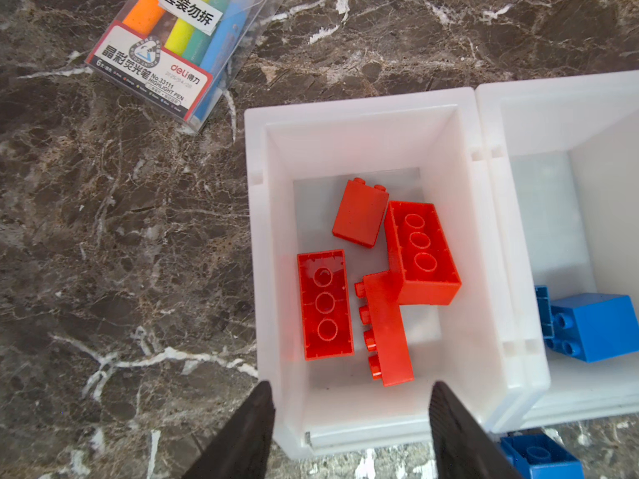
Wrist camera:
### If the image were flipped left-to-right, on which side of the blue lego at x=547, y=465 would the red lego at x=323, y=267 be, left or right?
Right

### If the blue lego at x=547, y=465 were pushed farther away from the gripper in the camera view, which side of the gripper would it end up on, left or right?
Right

